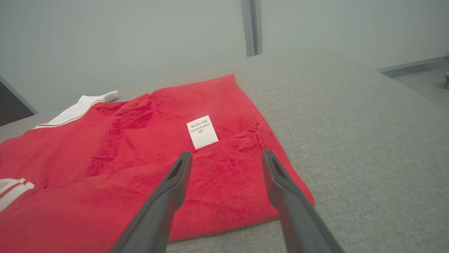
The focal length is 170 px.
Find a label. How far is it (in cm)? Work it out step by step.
Location: (202, 132)
Endpoints: (197, 119), (207, 144)
Apparent size = sqrt((207 - 197)^2 + (144 - 119)^2) = 27 px
Actual size ≈ 2.9 cm
Depth = focal length * actual size / apparent size = 170 * 2.9 / 27 = 18.3 cm
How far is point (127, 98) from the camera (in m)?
0.340
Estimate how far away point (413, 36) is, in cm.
65.0
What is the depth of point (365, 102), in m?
0.205
